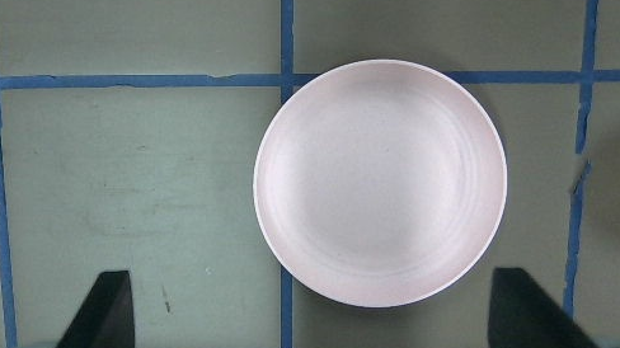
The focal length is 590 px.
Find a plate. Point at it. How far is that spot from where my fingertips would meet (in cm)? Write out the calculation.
Where the fingertips would meet: pixel (309, 285), depth ≈ 15.9 cm
Plate: pixel (381, 172), depth ≈ 47.9 cm
Forward = object depth - fingertip depth = 47.9 - 15.9 = 32.0 cm
Right of the fingertips ≈ 8.1 cm
Down from the fingertips ≈ -1.4 cm
Total distance = sqrt(forward^2 + right^2 + down^2) = sqrt(32.0^2 + 8.1^2 + (-1.4)^2) = 33.0 cm
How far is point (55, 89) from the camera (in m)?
0.476
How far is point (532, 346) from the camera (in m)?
0.121
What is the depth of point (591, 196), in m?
0.483
